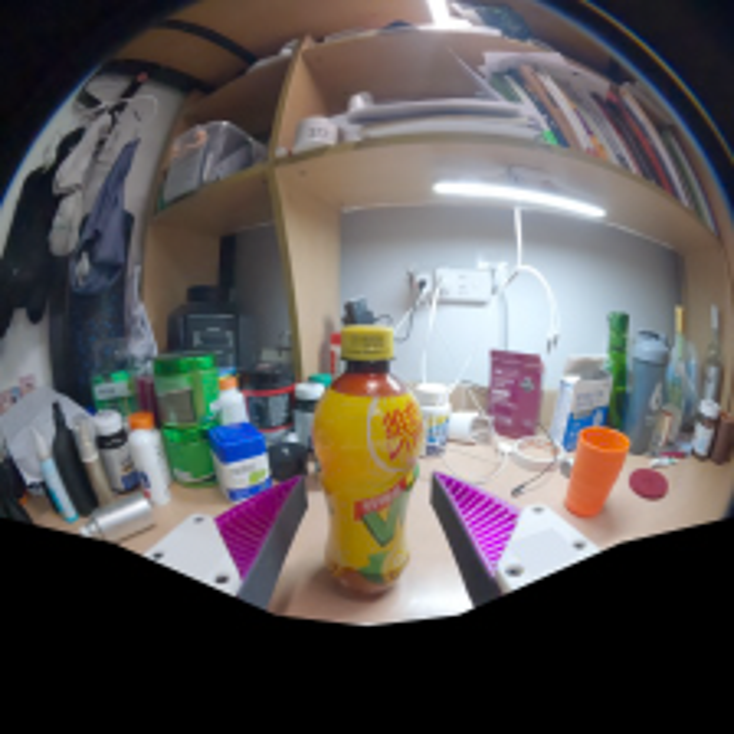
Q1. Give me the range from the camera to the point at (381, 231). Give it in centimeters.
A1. Roughly 68.0 cm.

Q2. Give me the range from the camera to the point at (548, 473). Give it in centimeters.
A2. Roughly 34.3 cm.

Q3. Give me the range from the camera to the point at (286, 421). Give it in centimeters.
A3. Roughly 44.5 cm.

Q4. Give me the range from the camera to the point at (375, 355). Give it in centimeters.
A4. Roughly 14.8 cm.

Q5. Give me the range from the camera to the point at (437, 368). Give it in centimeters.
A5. Roughly 69.7 cm.

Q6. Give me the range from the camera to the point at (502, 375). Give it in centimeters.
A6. Roughly 48.0 cm.

